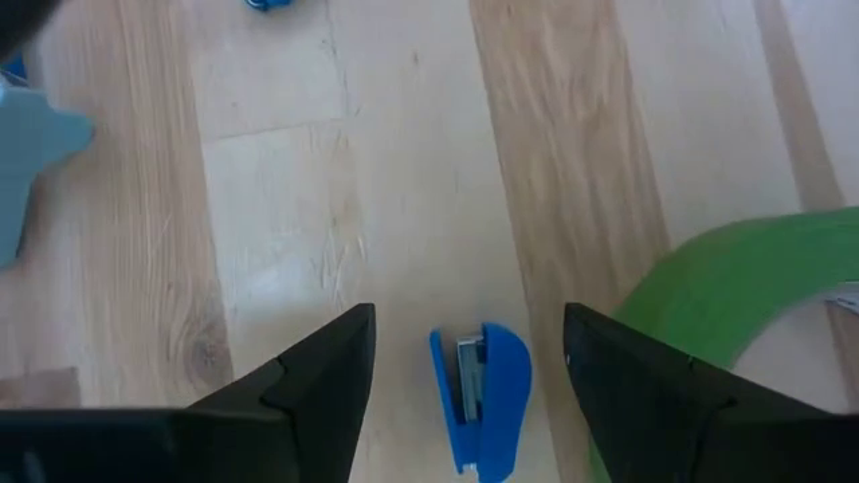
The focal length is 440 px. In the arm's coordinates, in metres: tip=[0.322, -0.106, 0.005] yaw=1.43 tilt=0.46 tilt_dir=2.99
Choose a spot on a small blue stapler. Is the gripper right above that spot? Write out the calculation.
Small blue stapler: pixel (479, 397)
Going straight down, the gripper lands at: (467, 318)
Error right in the picture ≈ 0.003 m
Error up in the picture ≈ -0.019 m
Picture right, in the arm's axes = (cos(yaw), sin(yaw)) = (cos(1.43), sin(1.43)) = (0.140, 0.990)
Picture up, in the arm's axes = (-sin(yaw), cos(yaw)) = (-0.990, 0.140)
Move = error right × picture right + error up × picture up = 0.003 × (0.140, 0.990) + (-0.019) × (-0.990, 0.140) = (0.019, 0.000) m
Target = tip + move = (0.322, -0.106) + (0.019, 0.000) = (0.341, -0.106) m
Length of the move = √(0.019² + 0.000²) = 0.019 m
Lined up (within 0.02 m)? 0.019 < 0.02, so yes
